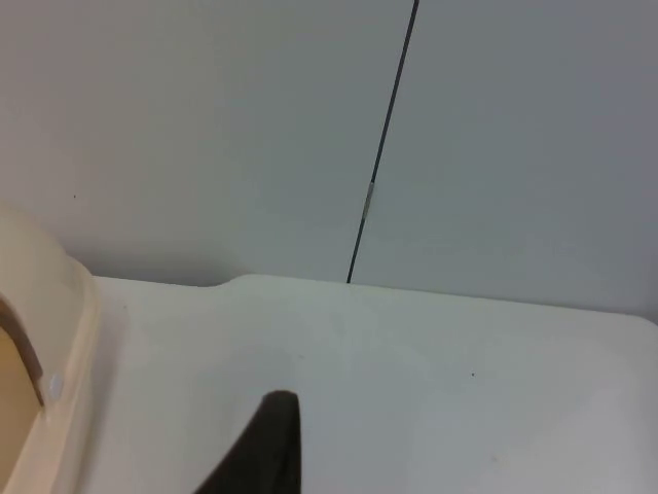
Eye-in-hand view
1. How do the point at column 375, row 373 and the point at column 519, row 294 compare, which is closer to the camera?
the point at column 375, row 373
2. If you measured straight from the point at column 651, row 353 to the point at column 519, row 294 with a ruler, what would you get?
approx. 158 mm
3. Guess how far the point at column 263, row 379 is from the lens.
approx. 608 mm
